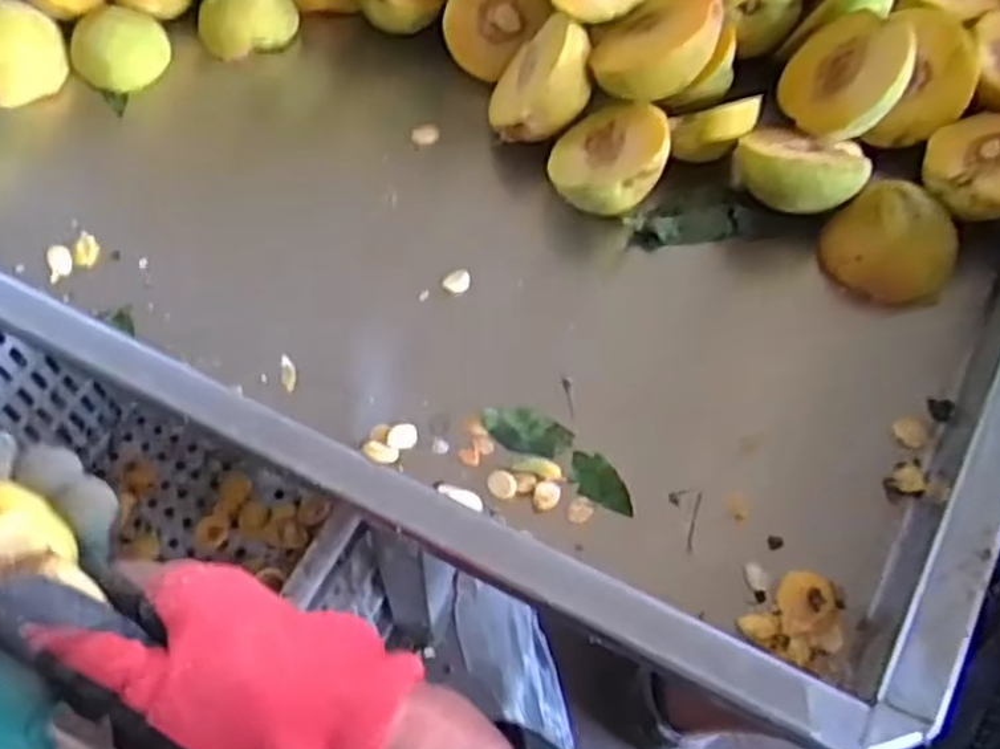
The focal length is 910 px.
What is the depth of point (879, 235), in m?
0.427
